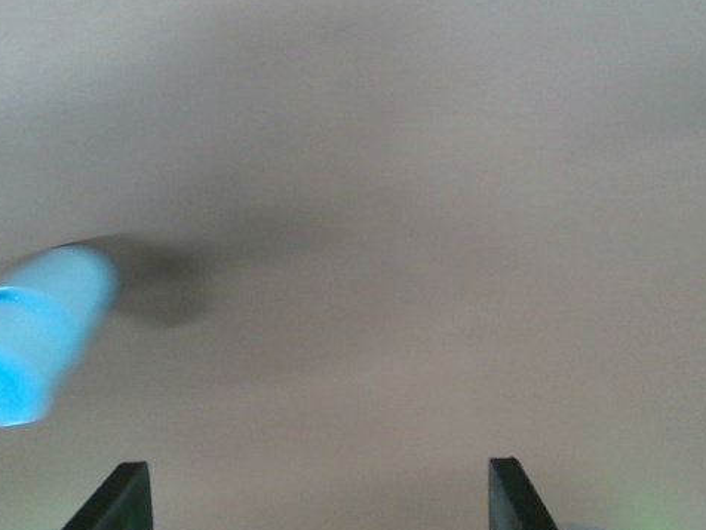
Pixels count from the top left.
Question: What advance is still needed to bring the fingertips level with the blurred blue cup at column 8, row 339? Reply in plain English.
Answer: Still 16 centimetres.

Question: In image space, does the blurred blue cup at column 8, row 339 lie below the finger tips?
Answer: No.

